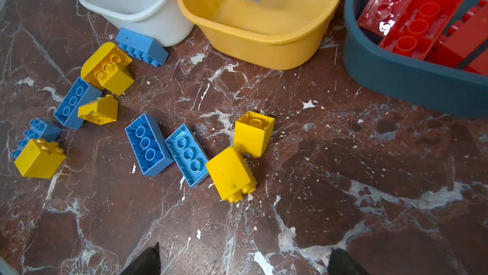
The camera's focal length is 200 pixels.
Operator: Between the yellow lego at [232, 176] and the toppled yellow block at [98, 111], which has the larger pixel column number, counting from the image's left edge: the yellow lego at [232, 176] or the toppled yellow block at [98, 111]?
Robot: the yellow lego
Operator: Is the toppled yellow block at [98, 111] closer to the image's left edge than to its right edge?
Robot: yes
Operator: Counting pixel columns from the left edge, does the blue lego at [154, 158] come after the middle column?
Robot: no
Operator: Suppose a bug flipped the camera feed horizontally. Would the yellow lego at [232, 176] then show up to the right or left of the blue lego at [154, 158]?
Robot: left
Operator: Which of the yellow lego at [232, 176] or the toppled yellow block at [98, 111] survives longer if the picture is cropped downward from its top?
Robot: the yellow lego
